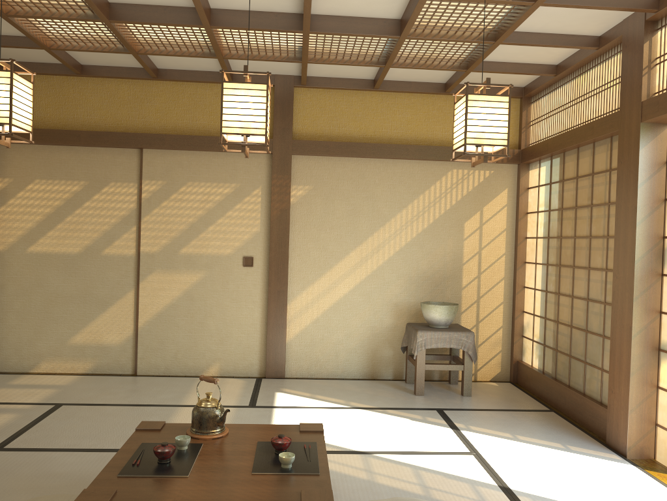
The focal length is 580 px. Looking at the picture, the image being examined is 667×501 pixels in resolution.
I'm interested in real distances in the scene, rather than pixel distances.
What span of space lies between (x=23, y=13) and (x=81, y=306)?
9.06ft

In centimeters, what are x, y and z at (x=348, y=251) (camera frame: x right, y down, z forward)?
(15, 1, 583)

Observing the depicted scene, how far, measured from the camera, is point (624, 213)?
3.96m

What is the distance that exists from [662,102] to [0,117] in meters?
3.71

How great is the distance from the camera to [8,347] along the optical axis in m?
5.65

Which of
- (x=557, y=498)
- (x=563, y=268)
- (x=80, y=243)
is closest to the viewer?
(x=557, y=498)

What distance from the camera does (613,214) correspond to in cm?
428

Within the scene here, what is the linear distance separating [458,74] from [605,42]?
4.37 feet

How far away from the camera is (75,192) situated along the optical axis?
567 cm

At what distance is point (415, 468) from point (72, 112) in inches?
179

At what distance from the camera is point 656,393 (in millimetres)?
3854

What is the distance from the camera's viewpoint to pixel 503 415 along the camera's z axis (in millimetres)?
4718

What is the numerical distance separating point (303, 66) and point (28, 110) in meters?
2.74

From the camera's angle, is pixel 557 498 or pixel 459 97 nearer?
pixel 557 498

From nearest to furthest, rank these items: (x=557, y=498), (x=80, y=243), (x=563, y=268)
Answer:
1. (x=557, y=498)
2. (x=563, y=268)
3. (x=80, y=243)

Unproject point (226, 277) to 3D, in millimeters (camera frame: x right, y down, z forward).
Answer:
(-1067, 269, 5755)

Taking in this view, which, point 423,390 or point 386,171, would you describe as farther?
point 386,171

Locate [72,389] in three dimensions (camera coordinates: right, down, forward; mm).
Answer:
(-2287, 1219, 5063)

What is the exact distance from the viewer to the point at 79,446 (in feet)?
12.2

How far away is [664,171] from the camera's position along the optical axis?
12.6ft

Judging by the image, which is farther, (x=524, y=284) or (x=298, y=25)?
(x=524, y=284)

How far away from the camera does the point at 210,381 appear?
3.04 meters

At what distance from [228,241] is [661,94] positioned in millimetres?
3869
